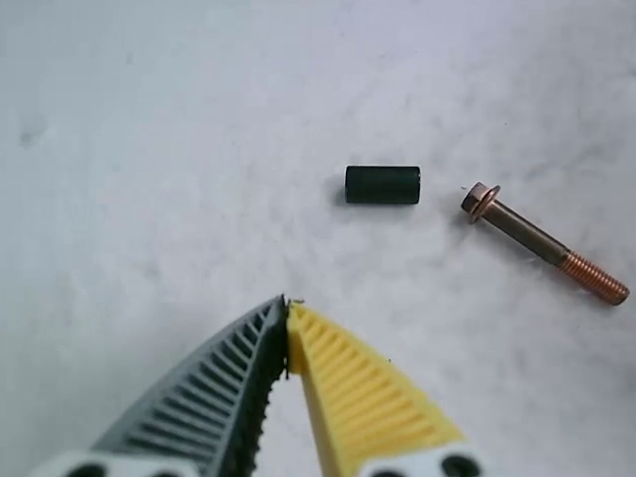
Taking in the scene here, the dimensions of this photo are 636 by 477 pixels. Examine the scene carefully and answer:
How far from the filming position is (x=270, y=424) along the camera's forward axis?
0.572 ft

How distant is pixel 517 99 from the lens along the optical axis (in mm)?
230

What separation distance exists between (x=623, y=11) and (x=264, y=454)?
28.2cm

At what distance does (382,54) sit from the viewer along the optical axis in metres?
0.247

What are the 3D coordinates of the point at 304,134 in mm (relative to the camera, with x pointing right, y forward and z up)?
(-7, 228, 52)

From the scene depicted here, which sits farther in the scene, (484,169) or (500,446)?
(484,169)

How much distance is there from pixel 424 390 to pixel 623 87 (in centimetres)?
17.9

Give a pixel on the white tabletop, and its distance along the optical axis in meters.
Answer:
[145, 145], 0.231 meters

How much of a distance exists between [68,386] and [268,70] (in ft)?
0.583

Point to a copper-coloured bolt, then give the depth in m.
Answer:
(540, 242), 0.189 m

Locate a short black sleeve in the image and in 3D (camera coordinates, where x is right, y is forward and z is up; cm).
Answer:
(383, 185), at (2.8, 20.0, 2.3)

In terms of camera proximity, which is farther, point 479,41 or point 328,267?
point 479,41

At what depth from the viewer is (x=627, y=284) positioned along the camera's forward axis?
0.189 meters

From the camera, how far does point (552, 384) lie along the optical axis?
0.573ft

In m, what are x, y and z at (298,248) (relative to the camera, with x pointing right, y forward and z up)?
(-0.009, 0.203, -0.004)

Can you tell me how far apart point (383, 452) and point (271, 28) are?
0.238m

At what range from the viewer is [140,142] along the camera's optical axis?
0.760 feet

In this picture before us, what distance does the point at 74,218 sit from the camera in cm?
21.6

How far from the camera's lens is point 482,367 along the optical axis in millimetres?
178
